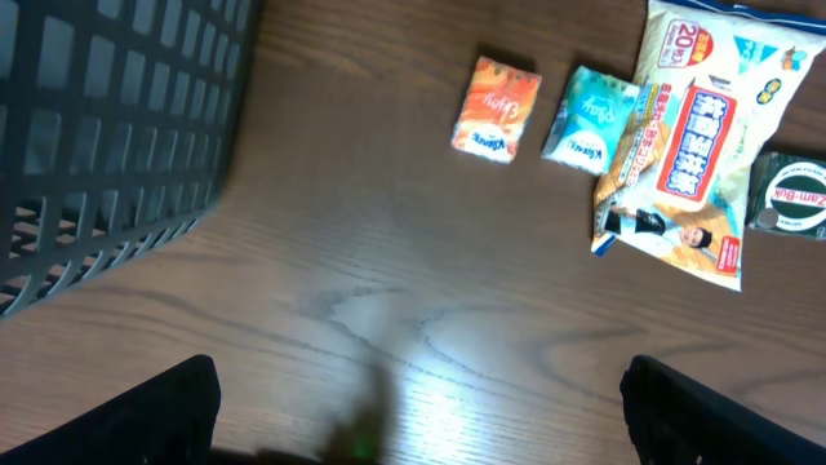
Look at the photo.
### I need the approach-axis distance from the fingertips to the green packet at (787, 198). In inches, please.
approximately 10 inches

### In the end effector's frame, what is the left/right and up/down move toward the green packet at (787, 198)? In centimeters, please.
right by 30 centimeters, down by 5 centimeters

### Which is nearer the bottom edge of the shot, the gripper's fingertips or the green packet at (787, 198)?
the gripper's fingertips

